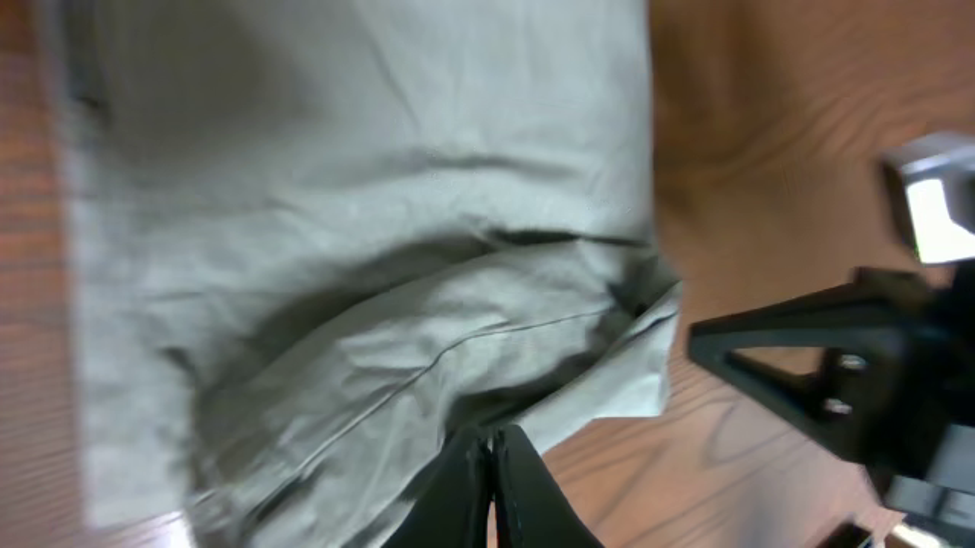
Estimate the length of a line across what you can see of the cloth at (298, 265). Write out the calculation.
Real size ≈ 27.3 cm
Edge pixels: (75, 283), (653, 238)
Size in pixels = √((653 - 75)² + (283 - 238)²) = 580 px
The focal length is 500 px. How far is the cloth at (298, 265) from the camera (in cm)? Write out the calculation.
Depth = focal length × real size / size in pixels = 500 × 27.3 / 580 = 23.5 cm
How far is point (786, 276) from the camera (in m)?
0.420
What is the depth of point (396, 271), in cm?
22.4
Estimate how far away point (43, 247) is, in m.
0.179
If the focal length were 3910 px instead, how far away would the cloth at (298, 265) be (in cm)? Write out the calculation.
Depth = focal length × real size / size in pixels = 3910 × 27.3 / 580 = 184.0 cm
